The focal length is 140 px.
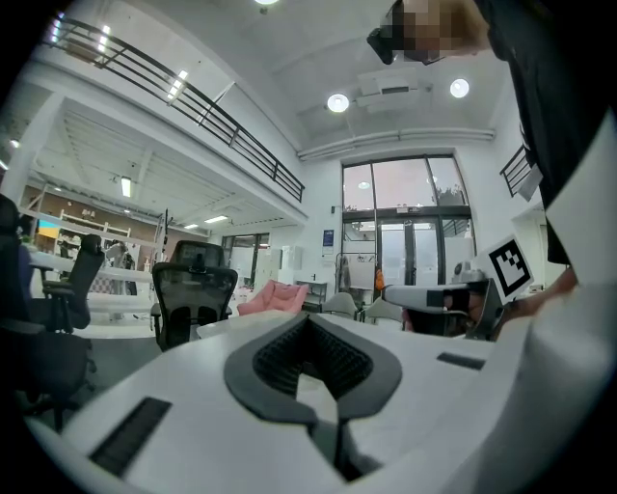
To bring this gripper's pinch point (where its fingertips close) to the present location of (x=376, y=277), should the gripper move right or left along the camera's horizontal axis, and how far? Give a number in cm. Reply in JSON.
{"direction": "right", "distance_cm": 164.7}

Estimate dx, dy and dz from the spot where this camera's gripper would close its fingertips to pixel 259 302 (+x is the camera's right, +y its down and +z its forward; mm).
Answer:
(-613, 686, 1632)

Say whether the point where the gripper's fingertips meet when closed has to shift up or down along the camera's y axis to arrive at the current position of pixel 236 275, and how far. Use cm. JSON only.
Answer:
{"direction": "down", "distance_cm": 15.2}

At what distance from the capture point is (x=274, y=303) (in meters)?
1.824

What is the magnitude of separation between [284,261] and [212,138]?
3.198 m

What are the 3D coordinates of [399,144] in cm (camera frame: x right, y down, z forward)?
(273.3, -298.0, 338.0)

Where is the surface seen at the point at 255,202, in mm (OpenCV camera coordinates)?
(-1089, -907, 2937)

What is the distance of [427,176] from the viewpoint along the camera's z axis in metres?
3.227

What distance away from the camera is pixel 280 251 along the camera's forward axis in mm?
4074

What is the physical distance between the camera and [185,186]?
255.0 cm

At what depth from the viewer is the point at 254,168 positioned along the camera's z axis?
244.8 centimetres

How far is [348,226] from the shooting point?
13.111 feet

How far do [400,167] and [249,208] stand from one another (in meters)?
4.616

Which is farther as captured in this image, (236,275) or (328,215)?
(328,215)

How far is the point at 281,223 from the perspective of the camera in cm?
459.6

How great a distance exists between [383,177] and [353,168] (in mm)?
1003

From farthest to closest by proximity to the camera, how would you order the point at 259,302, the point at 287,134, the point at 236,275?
the point at 287,134, the point at 259,302, the point at 236,275

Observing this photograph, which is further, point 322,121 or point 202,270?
point 322,121

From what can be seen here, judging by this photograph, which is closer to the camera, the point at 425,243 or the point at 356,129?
the point at 425,243

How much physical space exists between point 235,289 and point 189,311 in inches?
185.41

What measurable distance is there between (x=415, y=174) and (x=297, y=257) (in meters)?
4.204

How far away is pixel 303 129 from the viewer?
13.498 feet

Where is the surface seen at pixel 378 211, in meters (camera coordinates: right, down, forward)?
(1.936, -0.899, 3.684)

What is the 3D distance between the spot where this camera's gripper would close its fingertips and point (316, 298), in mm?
3805

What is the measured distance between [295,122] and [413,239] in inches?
189.60

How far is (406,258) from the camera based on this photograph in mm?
3227

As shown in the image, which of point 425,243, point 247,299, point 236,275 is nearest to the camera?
point 236,275
